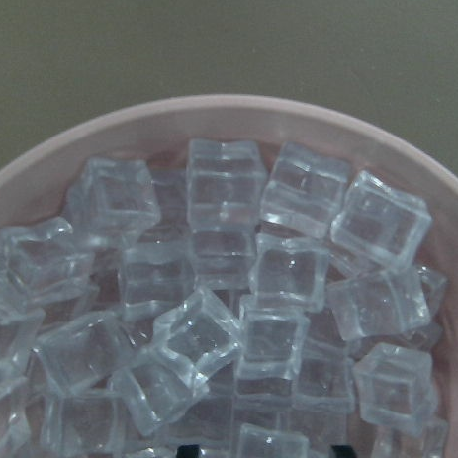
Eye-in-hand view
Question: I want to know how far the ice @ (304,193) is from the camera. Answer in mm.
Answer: About 148 mm.

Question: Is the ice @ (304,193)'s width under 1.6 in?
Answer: Yes.

